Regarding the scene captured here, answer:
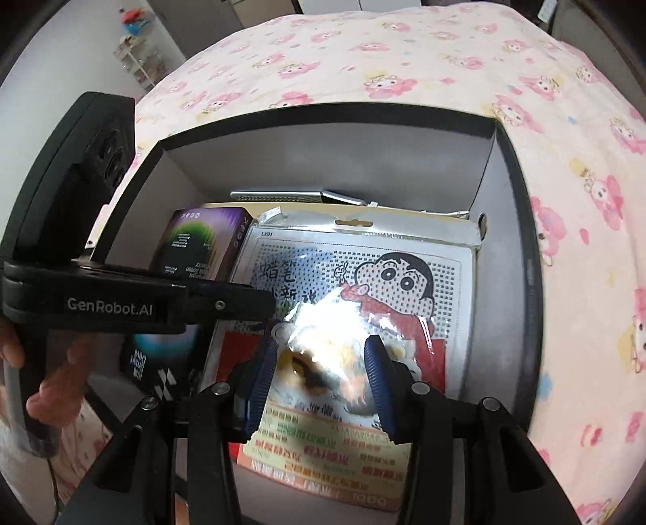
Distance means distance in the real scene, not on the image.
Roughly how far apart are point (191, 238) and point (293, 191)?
11.4 cm

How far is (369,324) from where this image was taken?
15.3cm

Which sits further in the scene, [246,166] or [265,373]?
[246,166]

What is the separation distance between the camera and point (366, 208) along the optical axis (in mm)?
190

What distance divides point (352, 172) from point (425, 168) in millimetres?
65

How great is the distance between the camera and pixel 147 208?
0.699ft

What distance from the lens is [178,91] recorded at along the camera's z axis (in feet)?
1.681

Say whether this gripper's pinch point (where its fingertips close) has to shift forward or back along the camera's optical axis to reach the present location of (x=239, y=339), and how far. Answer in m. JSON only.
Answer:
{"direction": "forward", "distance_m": 0.044}

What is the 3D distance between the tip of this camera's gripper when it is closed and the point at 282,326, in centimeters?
4.6

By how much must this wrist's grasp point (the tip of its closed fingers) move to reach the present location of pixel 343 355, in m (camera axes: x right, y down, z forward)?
(0.014, 0.012, 0.019)

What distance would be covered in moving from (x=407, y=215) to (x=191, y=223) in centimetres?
20.6

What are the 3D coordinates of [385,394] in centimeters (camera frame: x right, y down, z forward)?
(2.3, 4.1, 7.7)

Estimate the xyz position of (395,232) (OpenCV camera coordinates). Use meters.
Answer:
(0.055, -0.032, 0.173)

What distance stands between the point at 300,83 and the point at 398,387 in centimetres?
46.7

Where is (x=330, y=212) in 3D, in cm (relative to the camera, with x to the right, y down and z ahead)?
(0.9, -5.2, 19.5)

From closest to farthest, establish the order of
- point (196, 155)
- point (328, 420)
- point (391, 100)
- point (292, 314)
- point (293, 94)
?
point (328, 420)
point (292, 314)
point (196, 155)
point (391, 100)
point (293, 94)

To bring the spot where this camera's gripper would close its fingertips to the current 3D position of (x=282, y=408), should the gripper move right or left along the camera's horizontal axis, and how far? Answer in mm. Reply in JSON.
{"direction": "left", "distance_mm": 25}

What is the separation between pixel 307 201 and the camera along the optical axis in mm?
223

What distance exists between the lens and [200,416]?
66 mm

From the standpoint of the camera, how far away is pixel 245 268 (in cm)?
19.5

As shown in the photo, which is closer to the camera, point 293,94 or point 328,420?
point 328,420

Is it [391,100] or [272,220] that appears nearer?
[272,220]

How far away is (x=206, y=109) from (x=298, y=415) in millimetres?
562

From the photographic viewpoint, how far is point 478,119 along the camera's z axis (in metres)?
0.119

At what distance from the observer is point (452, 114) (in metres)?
0.124

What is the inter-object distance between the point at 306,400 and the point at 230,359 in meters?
0.065

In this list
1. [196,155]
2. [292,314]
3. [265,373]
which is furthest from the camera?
[196,155]
